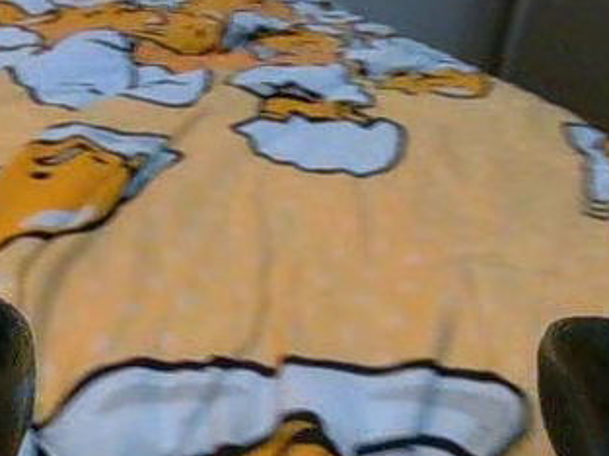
* **depth reading for the surface at x=388, y=330:** 404 mm
* **dist the surface at x=43, y=69 to the surface at x=72, y=293:** 328 mm
* **deeper object, the surface at x=72, y=293 vs the surface at x=117, y=86:** The surface at x=117, y=86
